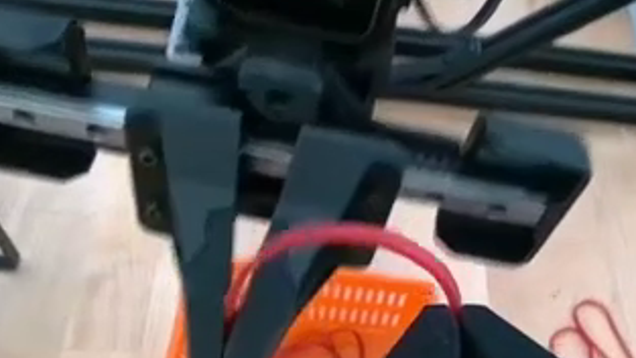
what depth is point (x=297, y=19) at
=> About 19.0 cm from the camera.
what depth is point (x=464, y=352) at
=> About 8.5 cm from the camera.
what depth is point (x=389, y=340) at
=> About 43.9 cm from the camera.
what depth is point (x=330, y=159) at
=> About 17.6 cm from the camera.
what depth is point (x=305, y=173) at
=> About 17.5 cm from the camera.
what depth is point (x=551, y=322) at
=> About 45.8 cm from the camera.
